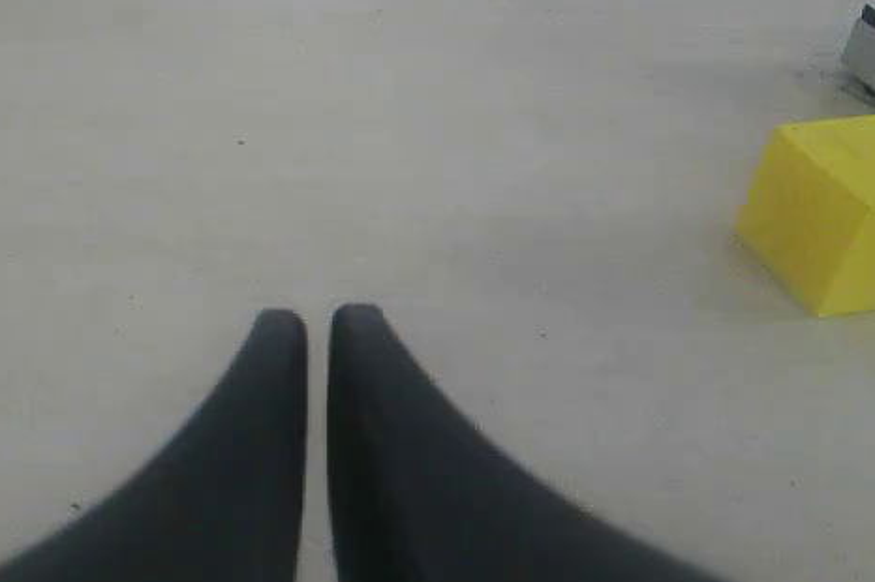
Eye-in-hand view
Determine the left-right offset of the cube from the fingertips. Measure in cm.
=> Right 20.7 cm.
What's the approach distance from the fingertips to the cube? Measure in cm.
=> Roughly 24.1 cm.
